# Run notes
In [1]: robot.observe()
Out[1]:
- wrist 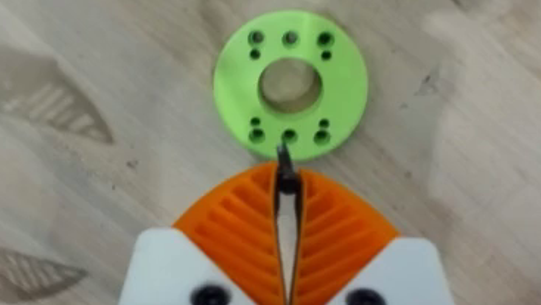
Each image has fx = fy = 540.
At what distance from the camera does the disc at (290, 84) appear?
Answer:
323 millimeters
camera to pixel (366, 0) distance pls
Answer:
306 millimeters
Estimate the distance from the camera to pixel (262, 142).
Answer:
324 millimeters
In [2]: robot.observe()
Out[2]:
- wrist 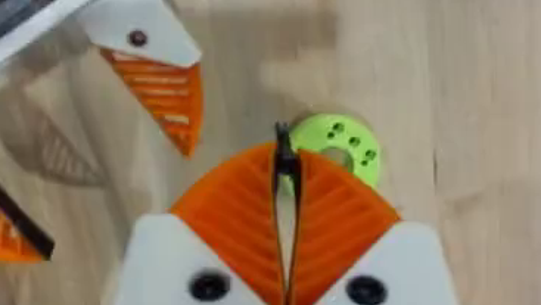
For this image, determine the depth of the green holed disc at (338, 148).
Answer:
477 millimeters
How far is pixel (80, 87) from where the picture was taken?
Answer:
441 millimeters
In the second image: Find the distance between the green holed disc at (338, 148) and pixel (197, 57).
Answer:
230 millimeters
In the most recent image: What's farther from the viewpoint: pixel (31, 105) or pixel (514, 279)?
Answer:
pixel (514, 279)
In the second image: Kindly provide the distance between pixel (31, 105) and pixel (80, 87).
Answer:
42 millimeters
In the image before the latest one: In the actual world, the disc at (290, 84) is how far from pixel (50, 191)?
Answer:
175 millimeters
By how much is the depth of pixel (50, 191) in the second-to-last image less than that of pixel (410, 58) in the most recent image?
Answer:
111 millimeters
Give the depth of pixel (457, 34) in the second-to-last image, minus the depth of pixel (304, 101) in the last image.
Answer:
-158 millimeters
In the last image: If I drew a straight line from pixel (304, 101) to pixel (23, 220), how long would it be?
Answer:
251 millimeters
